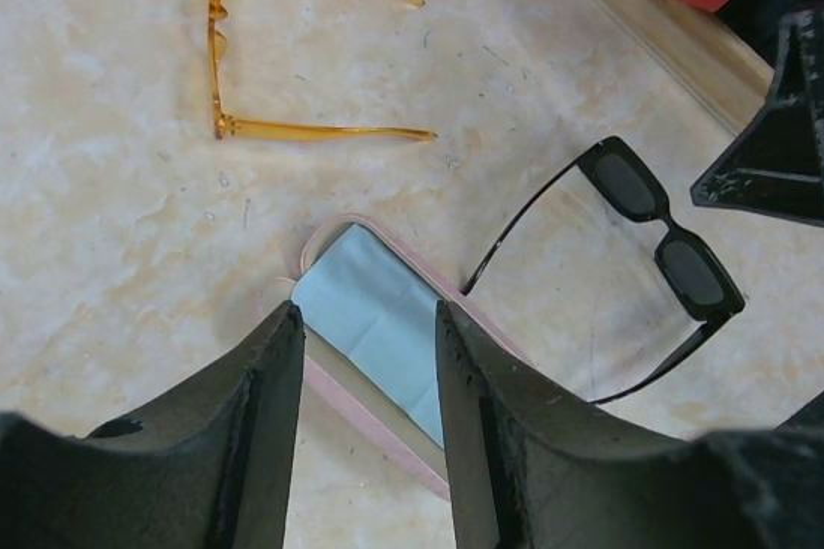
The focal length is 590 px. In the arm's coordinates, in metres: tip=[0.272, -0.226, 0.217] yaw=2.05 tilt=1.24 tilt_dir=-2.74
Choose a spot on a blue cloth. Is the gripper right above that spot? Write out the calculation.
Blue cloth: at (360, 296)
Where the gripper would land: (288, 397)
Error right in the image ≈ 0.038 m
Error up in the image ≈ 0.057 m
Image right, in the arm's axes = (cos(yaw), sin(yaw)) = (cos(2.05), sin(2.05)) = (-0.461, 0.887)
Image up, in the arm's axes = (-sin(yaw), cos(yaw)) = (-0.887, -0.461)
Move = error right × image right + error up × image up = 0.038 × (-0.461, 0.887) + 0.057 × (-0.887, -0.461) = (-0.068, 0.007) m
Goal = tip + move = (0.272, -0.226) + (-0.068, 0.007) = (0.204, -0.219) m
Length of the move = √((-0.068)² + 0.007²) = 0.068 m
Lined up (within 0.02 m)? 0.068 ≥ 0.02, so no
